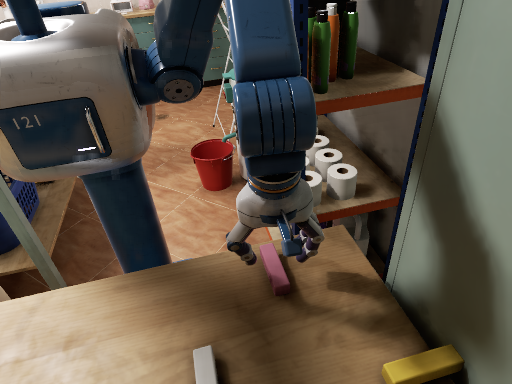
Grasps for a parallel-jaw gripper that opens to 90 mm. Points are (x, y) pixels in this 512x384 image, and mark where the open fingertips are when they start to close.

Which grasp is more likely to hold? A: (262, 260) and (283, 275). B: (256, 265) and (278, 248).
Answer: B

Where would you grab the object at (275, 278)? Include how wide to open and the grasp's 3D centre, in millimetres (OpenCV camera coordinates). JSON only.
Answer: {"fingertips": [[259, 274], [288, 267]], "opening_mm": 46, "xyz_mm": [28, 123, 539]}

